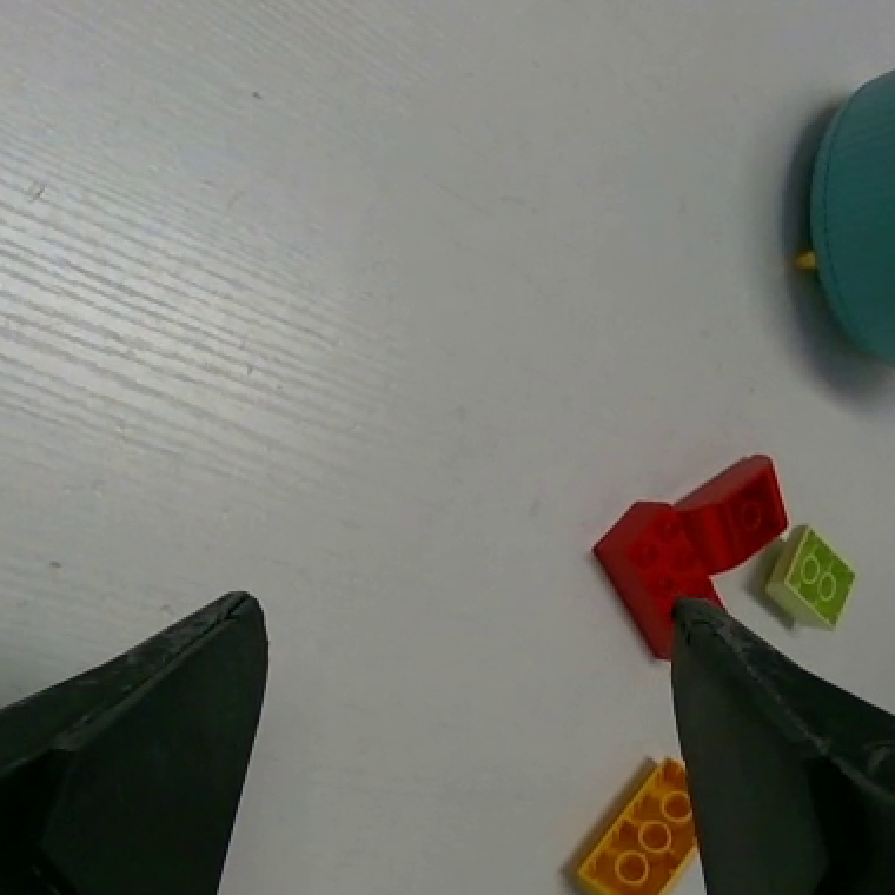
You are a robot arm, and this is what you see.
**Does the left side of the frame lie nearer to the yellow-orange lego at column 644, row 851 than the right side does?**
no

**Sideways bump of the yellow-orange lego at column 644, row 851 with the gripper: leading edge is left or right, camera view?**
right

